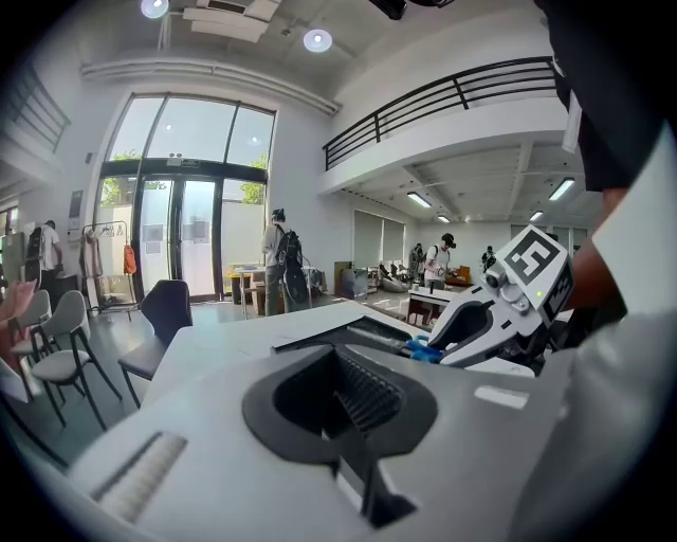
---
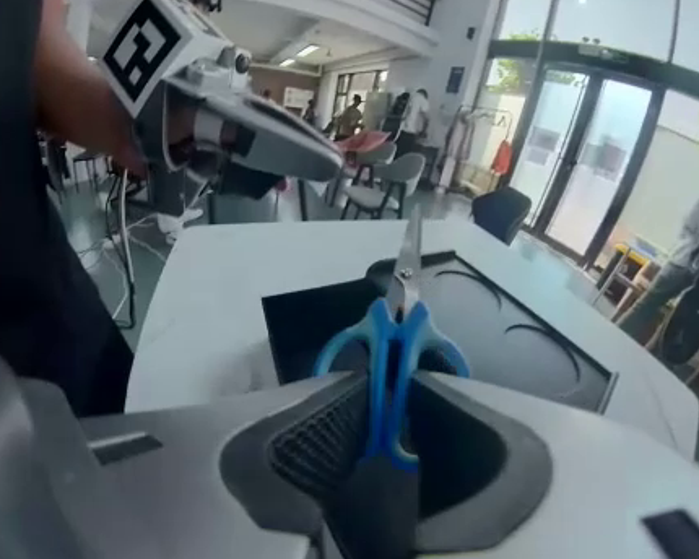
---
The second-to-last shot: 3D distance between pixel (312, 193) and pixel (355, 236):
1.79 m
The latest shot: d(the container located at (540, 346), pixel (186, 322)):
0.39 m
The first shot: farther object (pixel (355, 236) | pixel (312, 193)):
pixel (355, 236)
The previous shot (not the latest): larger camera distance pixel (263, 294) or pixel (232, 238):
pixel (232, 238)
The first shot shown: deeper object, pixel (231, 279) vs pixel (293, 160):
pixel (293, 160)
